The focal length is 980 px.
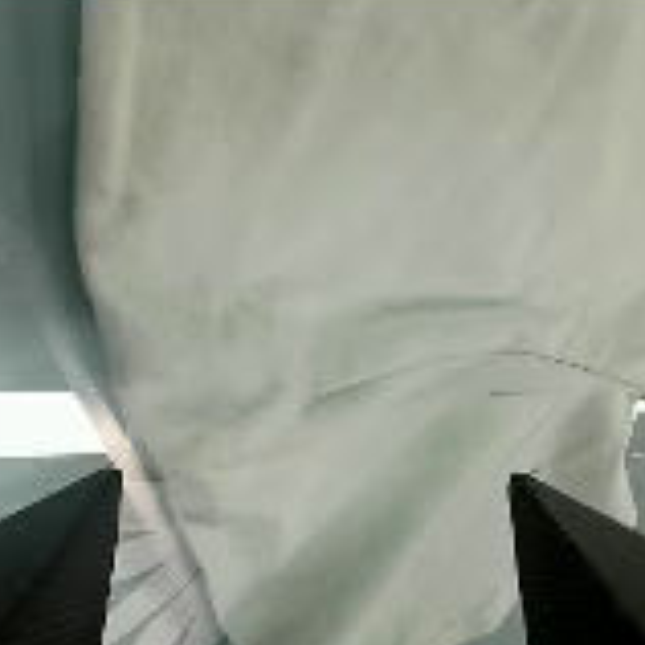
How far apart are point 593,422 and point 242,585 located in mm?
161

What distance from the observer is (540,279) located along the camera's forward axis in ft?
0.97

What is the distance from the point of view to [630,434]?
39.2 cm

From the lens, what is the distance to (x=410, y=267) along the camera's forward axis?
0.25 metres

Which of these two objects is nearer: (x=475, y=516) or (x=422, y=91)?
(x=422, y=91)

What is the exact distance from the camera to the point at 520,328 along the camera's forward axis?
0.987 ft

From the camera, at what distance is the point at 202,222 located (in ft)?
0.66

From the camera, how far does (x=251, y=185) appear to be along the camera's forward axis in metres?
0.20

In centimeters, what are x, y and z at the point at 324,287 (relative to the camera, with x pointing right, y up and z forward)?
(0.0, 0.8, 23.4)

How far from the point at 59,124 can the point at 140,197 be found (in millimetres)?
24

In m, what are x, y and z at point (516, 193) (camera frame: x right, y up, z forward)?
(0.052, 0.035, 0.266)

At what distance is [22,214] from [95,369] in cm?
4.0

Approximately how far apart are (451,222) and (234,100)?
0.08m

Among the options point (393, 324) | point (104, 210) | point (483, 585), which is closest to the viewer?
point (104, 210)

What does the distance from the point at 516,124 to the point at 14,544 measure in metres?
0.19

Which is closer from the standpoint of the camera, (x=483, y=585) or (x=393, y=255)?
(x=393, y=255)

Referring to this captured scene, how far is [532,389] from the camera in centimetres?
32.5

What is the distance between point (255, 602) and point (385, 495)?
0.05m

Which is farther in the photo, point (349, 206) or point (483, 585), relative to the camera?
point (483, 585)

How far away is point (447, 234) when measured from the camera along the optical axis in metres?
0.26

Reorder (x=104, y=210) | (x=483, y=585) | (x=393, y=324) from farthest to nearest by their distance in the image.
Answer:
(x=483, y=585) > (x=393, y=324) > (x=104, y=210)

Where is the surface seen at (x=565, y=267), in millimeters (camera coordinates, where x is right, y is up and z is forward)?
(74, 17, 300)

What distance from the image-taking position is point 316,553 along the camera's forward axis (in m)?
0.29
